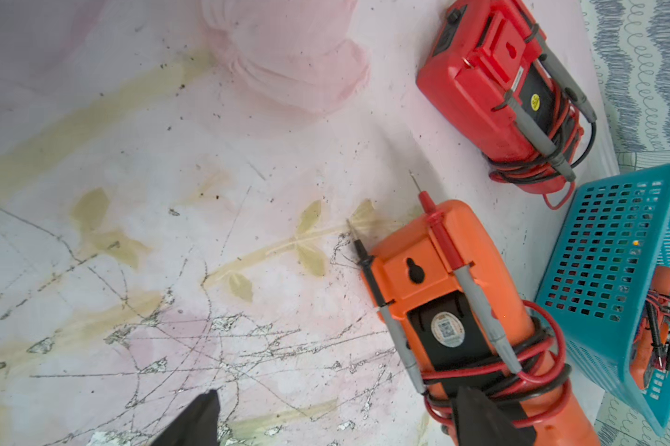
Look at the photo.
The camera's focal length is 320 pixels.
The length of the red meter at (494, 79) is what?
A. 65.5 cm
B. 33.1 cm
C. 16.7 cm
C. 16.7 cm
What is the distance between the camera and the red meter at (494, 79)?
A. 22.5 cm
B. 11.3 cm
A. 22.5 cm
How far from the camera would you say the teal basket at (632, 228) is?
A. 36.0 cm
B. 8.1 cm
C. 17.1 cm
A. 36.0 cm
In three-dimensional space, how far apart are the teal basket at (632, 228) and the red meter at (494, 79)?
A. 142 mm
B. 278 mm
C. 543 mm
B. 278 mm
